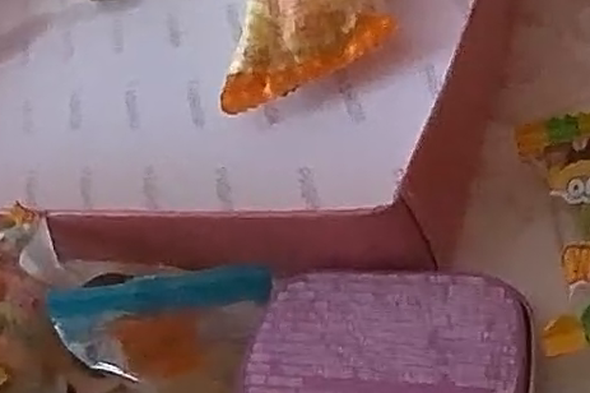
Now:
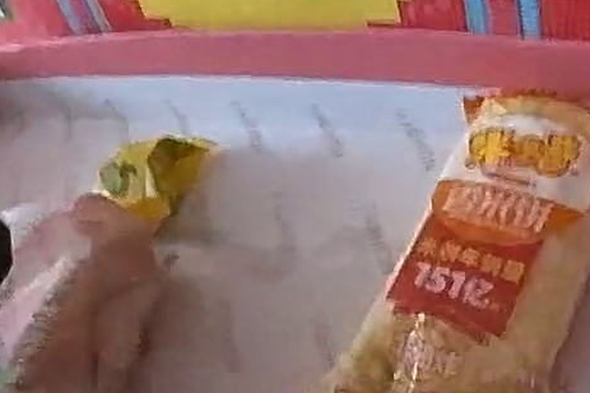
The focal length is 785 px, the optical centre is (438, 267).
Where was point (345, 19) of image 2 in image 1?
out of view
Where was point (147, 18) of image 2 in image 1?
out of view
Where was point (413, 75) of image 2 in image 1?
out of view
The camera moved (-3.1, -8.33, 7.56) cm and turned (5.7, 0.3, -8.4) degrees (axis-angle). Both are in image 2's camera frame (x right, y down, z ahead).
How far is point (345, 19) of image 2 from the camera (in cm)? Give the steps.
In image 1: out of view, so can't triangulate
Depth ~ 20.1 cm
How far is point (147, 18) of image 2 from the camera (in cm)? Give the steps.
In image 1: out of view, so can't triangulate
Depth ~ 22.7 cm
